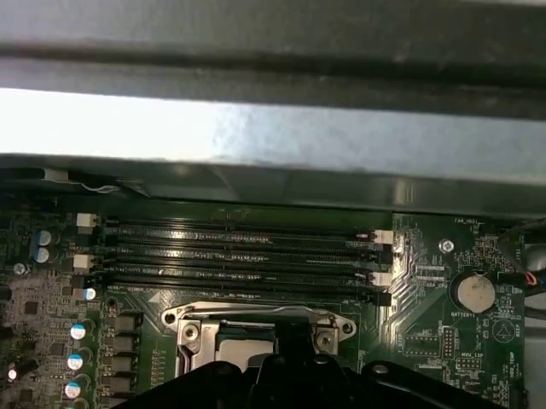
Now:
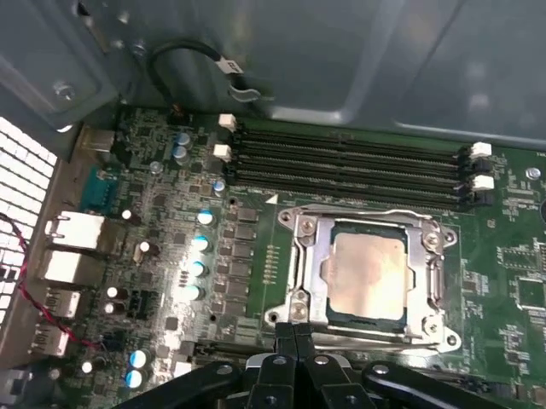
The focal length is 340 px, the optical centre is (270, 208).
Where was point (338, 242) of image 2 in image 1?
[223, 350]
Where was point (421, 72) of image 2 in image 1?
[290, 188]
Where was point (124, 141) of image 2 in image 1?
out of view
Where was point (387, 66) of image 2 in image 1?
[246, 184]
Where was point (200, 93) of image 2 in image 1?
[51, 186]
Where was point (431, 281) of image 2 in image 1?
hidden
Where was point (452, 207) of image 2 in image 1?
[352, 296]
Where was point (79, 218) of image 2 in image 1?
out of view
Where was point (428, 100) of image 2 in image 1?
[314, 195]
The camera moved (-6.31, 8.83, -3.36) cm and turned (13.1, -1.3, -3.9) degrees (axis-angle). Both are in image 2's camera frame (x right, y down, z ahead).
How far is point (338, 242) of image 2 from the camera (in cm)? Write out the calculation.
In image 1: (223, 350)
Lens distortion: small
Without the rotation = (223, 350) rotated by (-13.1, 1.3, 3.9) degrees = (211, 448)
Shift in y = 448 - 242 = 206 px
Pixels from centre = 448 - 208 = 240 px
Depth = (focal length * move down - pixels from centre * move ahead) / shift = (340 * 8.83 - 240 * (-3.36)) / 206 = (3002.2 - (-806.4)) / 206 = 3808.6 / 206 = 18.5 cm
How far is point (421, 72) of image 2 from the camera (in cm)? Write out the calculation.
In image 1: (290, 188)
Lens distortion: small
Without the rotation = (290, 188) rotated by (-13.1, 1.3, 3.9) degrees = (297, 268)
Shift in y = 268 - 72 = 196 px
Pixels from centre = 268 - 208 = 60 px
Depth = (focal length * move down - pixels from centre * move ahead) / shift = (340 * 8.83 - 60 * (-3.36)) / 196 = (3002.2 - (-201.6)) / 196 = 3203.8 / 196 = 16.3 cm
